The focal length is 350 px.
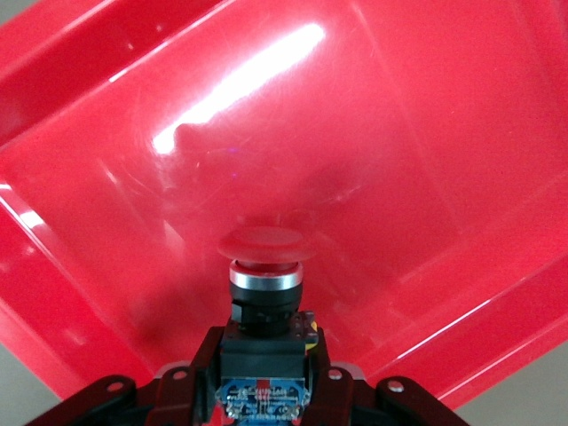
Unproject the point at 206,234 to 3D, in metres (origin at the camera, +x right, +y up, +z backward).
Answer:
(-0.042, -0.009, -0.178)

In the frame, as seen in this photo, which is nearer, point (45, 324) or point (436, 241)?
point (45, 324)

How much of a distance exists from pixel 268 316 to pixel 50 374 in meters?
0.111

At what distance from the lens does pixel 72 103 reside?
0.515 feet

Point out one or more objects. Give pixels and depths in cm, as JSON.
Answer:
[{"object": "red button", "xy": [264, 262], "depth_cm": 12.6}]

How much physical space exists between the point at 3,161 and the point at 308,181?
0.145 meters

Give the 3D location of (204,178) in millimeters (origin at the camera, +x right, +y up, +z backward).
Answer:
(-41, 19, -172)

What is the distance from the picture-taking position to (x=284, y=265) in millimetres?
130

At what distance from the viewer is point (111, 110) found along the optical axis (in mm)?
160

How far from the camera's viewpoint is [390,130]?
0.177 meters

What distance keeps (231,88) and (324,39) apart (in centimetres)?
5.1

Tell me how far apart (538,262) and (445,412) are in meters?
0.155

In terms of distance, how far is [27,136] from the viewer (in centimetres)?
15.8

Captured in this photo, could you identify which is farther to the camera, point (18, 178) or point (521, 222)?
point (521, 222)

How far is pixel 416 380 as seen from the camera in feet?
0.637

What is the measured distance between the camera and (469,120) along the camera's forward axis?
0.594 ft

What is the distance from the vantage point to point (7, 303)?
148 mm
